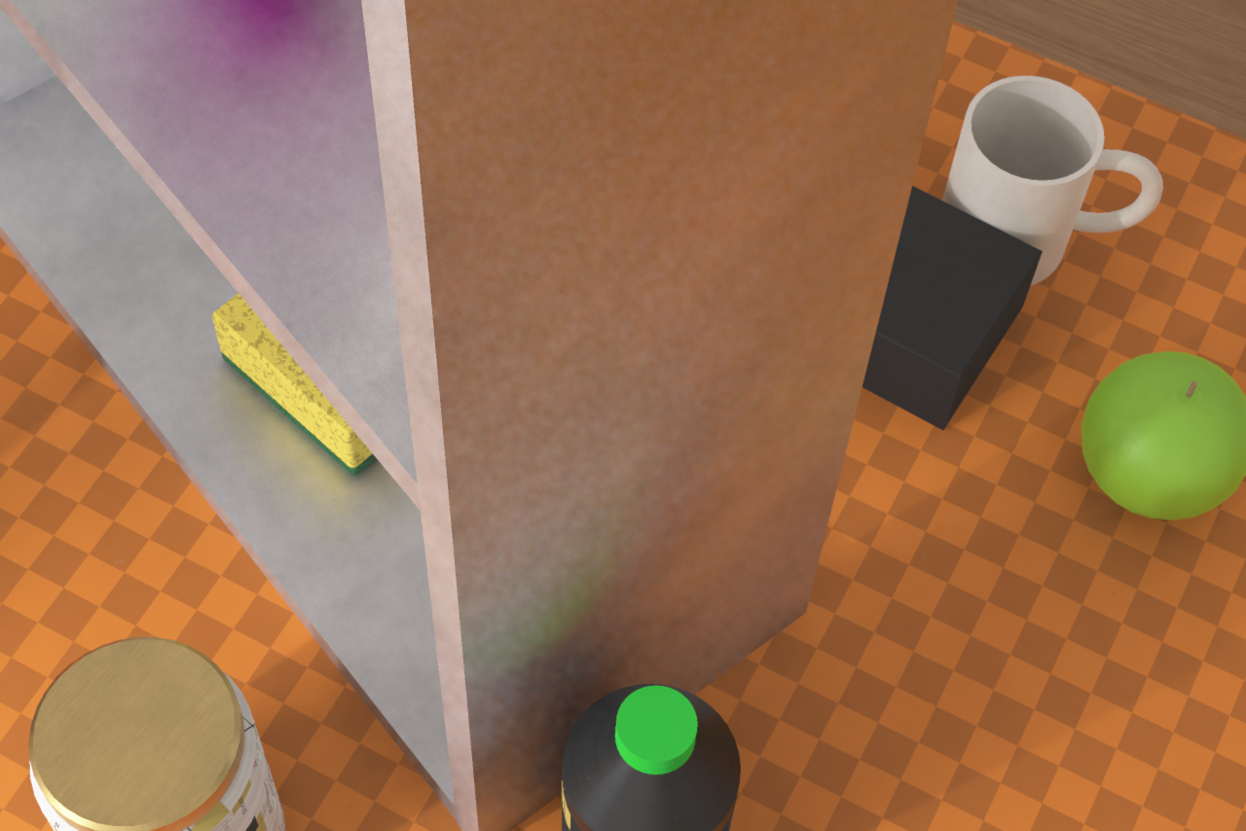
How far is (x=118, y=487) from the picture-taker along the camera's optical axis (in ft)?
3.159

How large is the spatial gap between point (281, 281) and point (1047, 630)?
0.435 m

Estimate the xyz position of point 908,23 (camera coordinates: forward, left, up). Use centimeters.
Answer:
(57.9, -8.0, 11.0)

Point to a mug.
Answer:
(1041, 148)

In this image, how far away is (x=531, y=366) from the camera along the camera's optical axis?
1.896ft

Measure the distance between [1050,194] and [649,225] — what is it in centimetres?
45.2

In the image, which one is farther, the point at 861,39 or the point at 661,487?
the point at 661,487

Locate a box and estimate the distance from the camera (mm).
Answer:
(945,307), 969 mm

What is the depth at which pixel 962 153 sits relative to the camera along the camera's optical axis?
0.987 m

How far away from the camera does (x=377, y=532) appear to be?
0.935 meters

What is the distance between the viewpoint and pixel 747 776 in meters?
0.899

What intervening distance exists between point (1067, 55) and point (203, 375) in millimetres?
1171

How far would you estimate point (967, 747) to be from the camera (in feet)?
2.983

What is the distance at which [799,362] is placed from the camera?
71.1 centimetres

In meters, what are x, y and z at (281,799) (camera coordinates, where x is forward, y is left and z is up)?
(0.888, 0.147, -0.166)

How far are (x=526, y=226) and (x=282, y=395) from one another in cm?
44.9

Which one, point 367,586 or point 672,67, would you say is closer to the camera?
point 672,67

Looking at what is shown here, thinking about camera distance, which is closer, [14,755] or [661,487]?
[661,487]

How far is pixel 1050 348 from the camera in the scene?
101.9 centimetres
